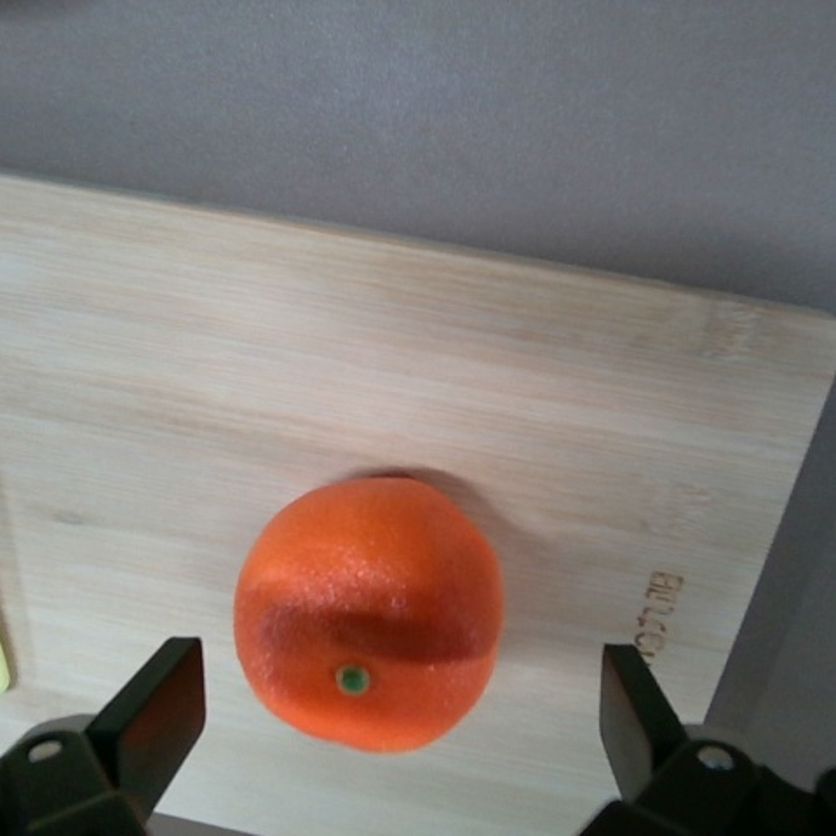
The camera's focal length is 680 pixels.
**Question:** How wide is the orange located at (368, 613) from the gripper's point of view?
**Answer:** 0.071m.

